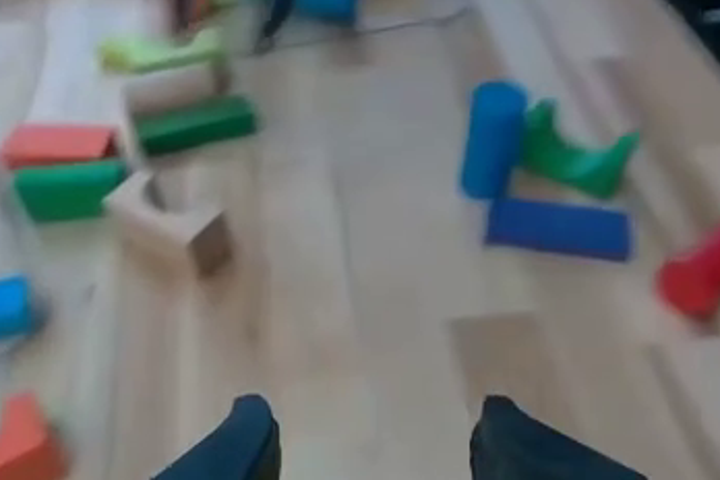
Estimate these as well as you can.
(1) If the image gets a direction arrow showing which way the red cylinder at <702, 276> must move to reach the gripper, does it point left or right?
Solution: left
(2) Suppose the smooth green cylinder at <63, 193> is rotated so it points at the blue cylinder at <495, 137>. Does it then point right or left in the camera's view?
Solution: right
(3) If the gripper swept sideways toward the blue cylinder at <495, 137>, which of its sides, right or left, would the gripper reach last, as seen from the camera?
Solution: right
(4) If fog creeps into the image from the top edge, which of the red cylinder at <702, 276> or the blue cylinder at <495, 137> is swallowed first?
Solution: the blue cylinder
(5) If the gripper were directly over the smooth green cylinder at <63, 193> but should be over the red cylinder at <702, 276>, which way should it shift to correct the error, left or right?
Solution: right
